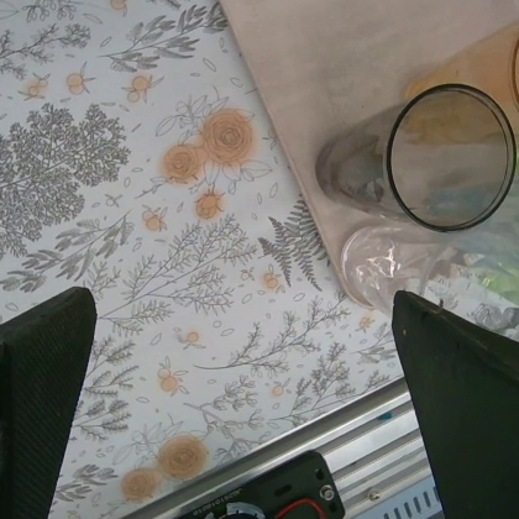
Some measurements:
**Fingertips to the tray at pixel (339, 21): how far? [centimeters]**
32.3cm

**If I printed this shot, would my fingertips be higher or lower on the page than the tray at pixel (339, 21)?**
lower

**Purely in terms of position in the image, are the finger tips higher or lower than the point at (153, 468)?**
higher

